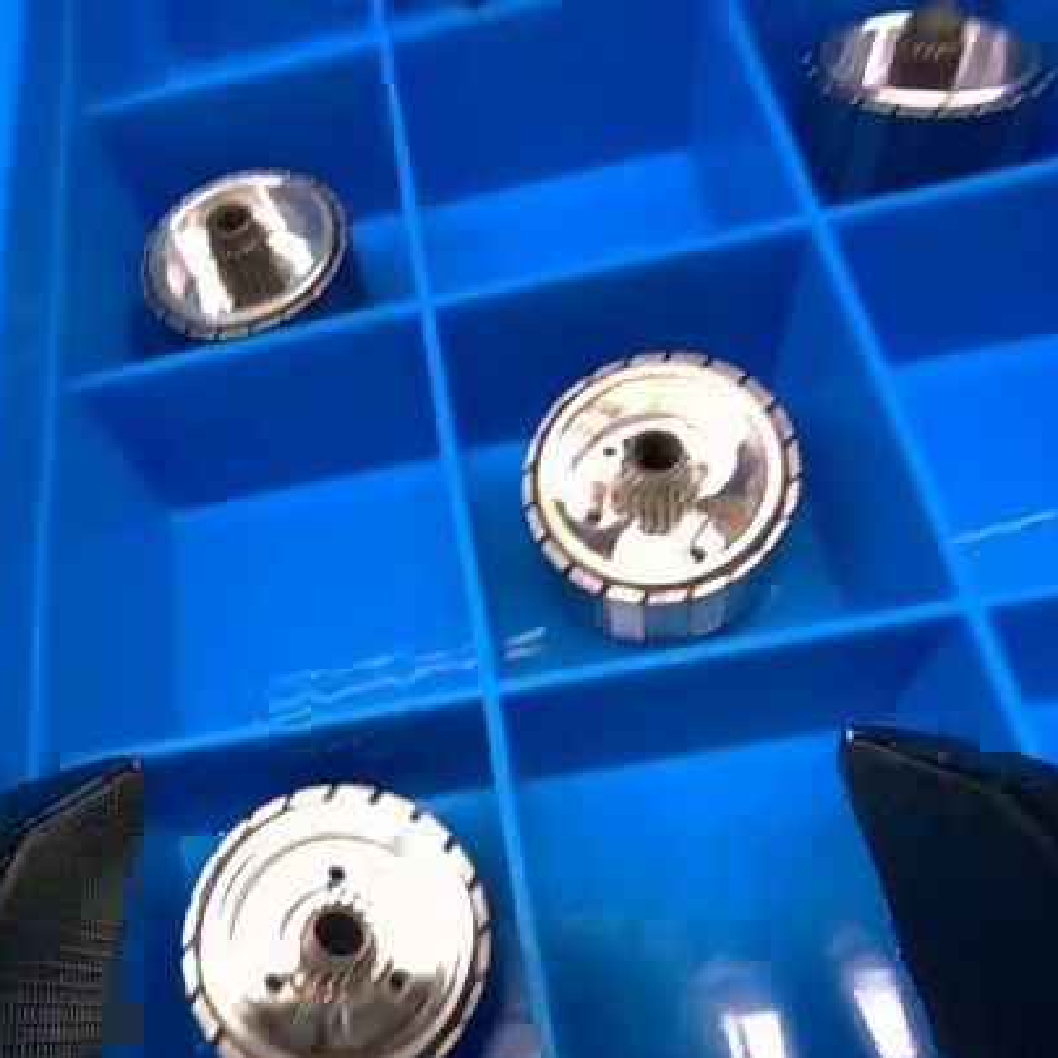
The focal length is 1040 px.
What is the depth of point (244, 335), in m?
0.16
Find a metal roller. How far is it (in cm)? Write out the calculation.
Pixel: (664, 463)
Endpoints: (582, 379), (753, 596)
Apparent size = √((753 - 582)² + (596 - 379)²) = 276 px
Physical size ≈ 4.0 cm
Distance = focal length × physical size / apparent size = 1040 × 4.0 / 276 = 15.1 cm
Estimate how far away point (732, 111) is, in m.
0.17
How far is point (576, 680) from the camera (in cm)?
12.6
